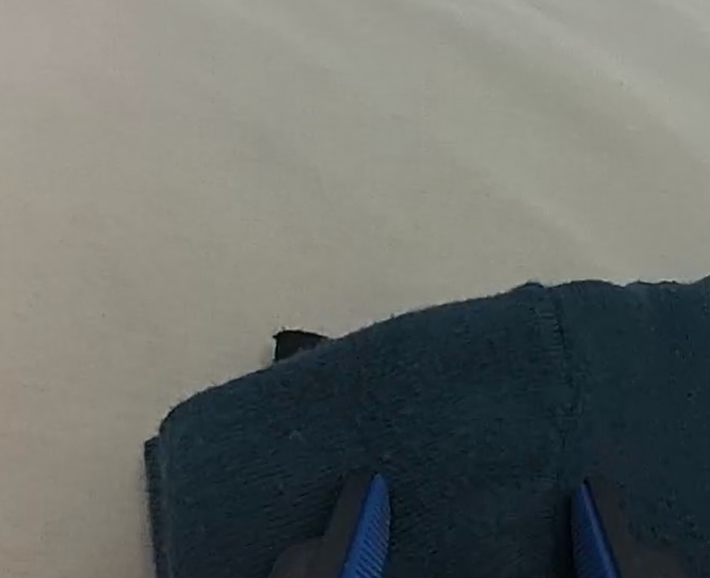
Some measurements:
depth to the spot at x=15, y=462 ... 12.0 centimeters.
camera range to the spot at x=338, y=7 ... 24.4 centimeters.
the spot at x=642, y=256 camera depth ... 18.4 centimeters.
